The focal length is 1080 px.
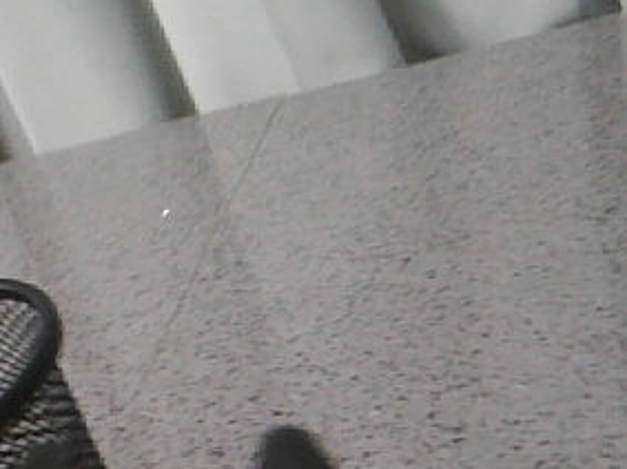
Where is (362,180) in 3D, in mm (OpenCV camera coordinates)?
(22, -25, 514)

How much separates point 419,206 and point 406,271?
5.5 centimetres

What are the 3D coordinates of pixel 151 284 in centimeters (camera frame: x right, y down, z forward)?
(-7.2, 2.3, 48.3)

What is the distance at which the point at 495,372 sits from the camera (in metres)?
0.349

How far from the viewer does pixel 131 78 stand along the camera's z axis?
2.277 feet

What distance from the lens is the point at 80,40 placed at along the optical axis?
675 mm

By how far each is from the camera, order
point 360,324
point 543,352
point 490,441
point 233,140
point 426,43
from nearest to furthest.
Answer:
point 490,441 < point 543,352 < point 360,324 < point 233,140 < point 426,43

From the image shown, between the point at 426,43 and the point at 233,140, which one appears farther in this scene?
the point at 426,43

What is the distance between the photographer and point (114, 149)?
0.671 m

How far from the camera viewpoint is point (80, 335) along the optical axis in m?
0.459

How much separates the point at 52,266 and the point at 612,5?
36.0cm

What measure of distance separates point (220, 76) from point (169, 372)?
0.308m

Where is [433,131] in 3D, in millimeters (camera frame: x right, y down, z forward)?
(57, -50, 536)

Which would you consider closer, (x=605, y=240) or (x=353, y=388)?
(x=353, y=388)

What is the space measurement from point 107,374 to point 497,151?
20.1 centimetres

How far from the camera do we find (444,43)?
0.687 meters

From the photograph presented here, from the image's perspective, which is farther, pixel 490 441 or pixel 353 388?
pixel 353 388

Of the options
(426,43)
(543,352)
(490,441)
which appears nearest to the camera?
(490,441)

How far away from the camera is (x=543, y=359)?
34.9cm

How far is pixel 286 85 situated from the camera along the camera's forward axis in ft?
2.167

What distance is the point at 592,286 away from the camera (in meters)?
0.376

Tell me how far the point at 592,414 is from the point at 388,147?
0.240 m

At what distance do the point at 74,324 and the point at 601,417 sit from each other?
0.239 meters
